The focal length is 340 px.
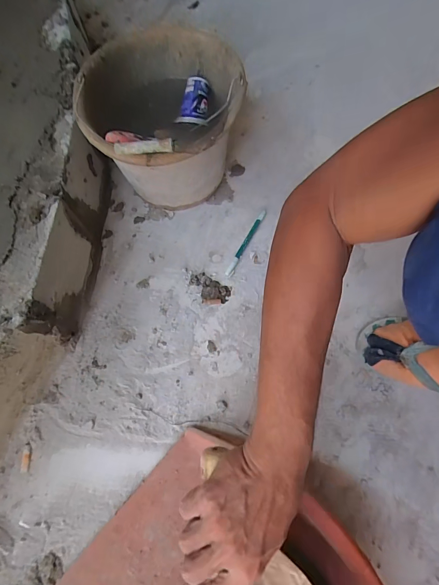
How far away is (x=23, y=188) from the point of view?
19.86 inches

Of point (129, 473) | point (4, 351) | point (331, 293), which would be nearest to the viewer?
point (331, 293)

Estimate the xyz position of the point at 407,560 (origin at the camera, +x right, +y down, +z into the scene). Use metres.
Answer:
(0.243, 0.346, 0.441)

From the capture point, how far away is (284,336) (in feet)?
1.02

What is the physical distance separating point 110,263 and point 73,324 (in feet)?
0.43

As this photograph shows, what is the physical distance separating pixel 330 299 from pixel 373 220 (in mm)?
82

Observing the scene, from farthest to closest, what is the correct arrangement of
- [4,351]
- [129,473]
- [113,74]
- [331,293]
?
[113,74], [129,473], [4,351], [331,293]

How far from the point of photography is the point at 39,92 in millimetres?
574

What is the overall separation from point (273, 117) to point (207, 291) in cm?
43.4

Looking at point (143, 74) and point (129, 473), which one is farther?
point (143, 74)

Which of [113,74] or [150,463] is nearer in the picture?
[150,463]

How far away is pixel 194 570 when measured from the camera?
11.99 inches

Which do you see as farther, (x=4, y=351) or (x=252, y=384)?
(x=252, y=384)

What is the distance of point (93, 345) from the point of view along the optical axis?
22.33 inches

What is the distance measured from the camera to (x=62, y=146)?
534 millimetres

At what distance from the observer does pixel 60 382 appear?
544mm

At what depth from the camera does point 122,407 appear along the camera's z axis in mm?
531

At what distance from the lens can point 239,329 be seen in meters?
0.57

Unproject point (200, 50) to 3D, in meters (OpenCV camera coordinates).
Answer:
(-0.032, -0.402, 0.569)

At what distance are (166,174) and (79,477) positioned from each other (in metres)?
0.47

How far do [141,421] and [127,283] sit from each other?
0.24 metres

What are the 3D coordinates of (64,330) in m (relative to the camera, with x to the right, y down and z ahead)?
(-0.239, 0.058, 0.526)

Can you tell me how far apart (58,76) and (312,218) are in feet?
1.81
